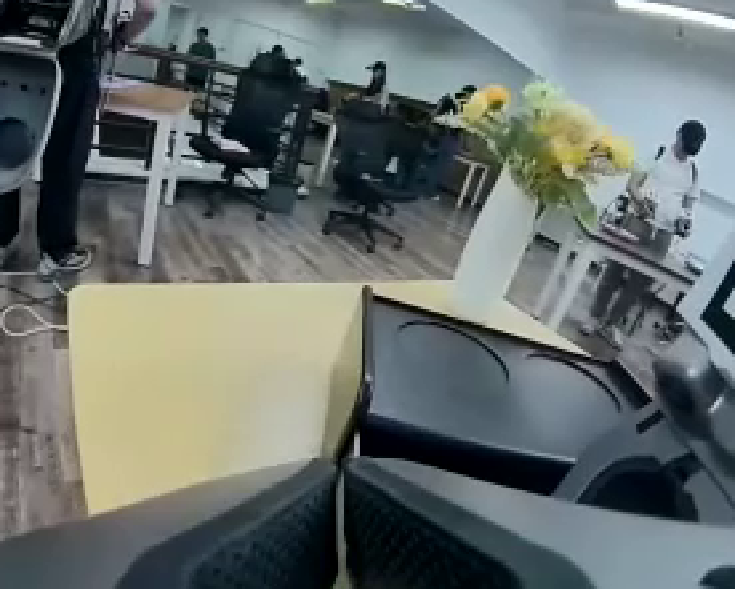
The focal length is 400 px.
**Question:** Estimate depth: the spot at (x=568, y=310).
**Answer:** 308.3 centimetres

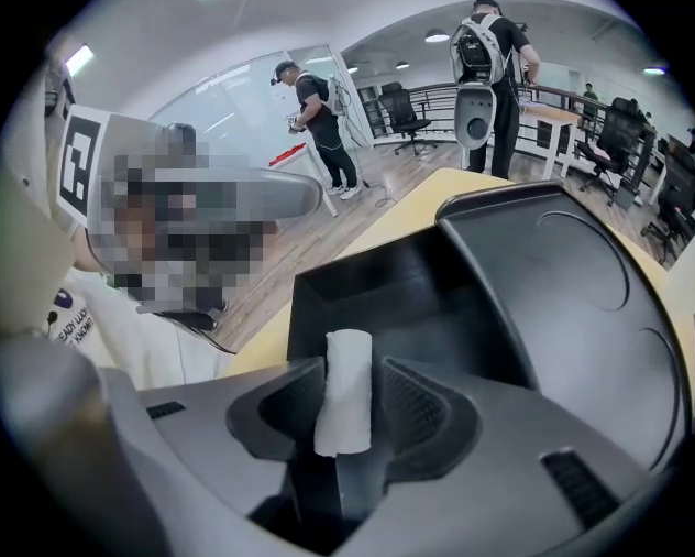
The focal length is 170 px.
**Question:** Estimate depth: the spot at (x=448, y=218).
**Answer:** 10.8 centimetres

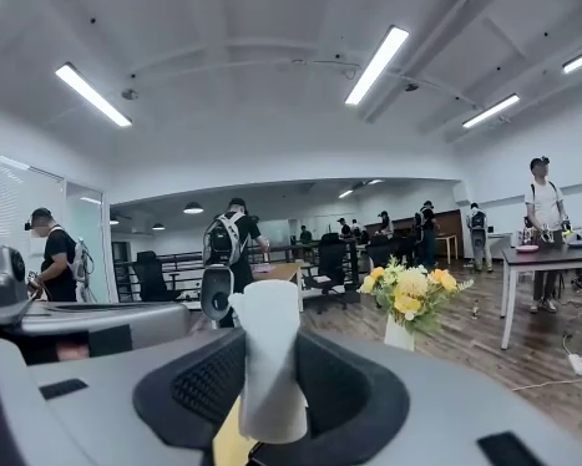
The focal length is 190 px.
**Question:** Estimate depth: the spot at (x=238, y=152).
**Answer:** 309.7 centimetres

